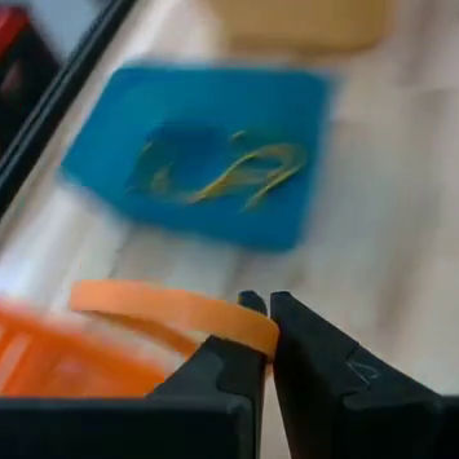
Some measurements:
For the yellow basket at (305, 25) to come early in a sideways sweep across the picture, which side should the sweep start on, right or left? right
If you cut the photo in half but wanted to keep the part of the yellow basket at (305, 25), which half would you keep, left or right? right
